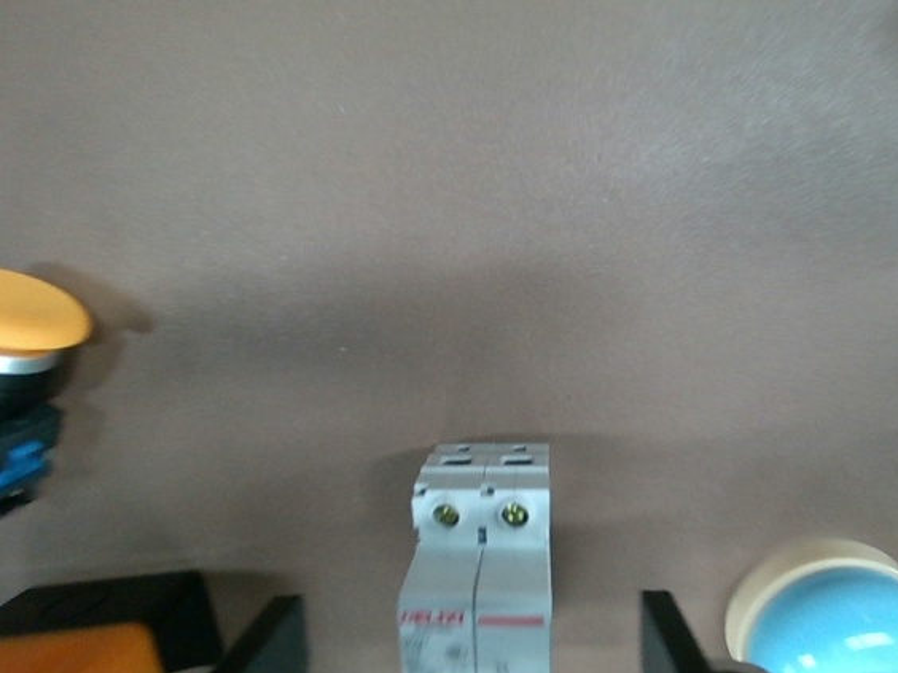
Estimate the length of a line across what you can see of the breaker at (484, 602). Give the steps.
Real size ≈ 3.5 cm
Edges: (398, 602), (551, 602)
Size in pixels = 551 − 398 = 153 px
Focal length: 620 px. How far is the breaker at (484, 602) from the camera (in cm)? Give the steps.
Depth = focal length × real size ÷ size in pixels = 620 × 3.5 ÷ 153 = 14.2 cm
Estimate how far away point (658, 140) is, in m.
0.174
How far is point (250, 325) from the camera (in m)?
0.194
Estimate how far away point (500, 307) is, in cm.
18.8
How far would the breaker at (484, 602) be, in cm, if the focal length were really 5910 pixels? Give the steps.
Depth = focal length × real size ÷ size in pixels = 5910 × 3.5 ÷ 153 = 135.2 cm
